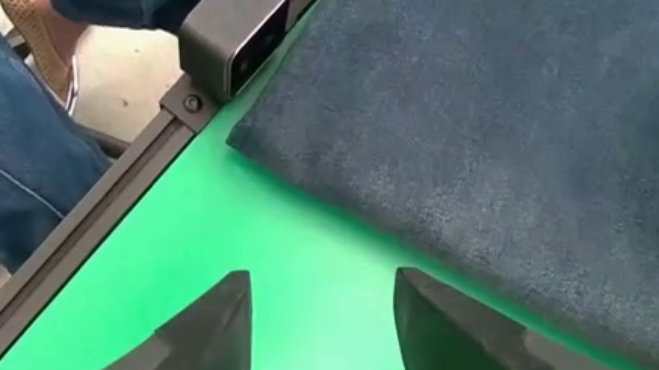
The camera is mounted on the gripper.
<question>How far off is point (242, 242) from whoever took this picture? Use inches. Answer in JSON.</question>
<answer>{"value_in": 9.4}</answer>
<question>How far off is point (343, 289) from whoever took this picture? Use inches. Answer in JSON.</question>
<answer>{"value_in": 9.8}</answer>
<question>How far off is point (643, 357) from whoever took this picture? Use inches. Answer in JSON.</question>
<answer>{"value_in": 9.0}</answer>
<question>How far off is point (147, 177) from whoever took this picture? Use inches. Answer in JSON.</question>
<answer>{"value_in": 9.1}</answer>
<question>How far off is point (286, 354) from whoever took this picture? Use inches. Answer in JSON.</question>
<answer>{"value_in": 9.2}</answer>
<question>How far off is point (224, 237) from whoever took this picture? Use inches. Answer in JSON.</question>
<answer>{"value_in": 9.3}</answer>
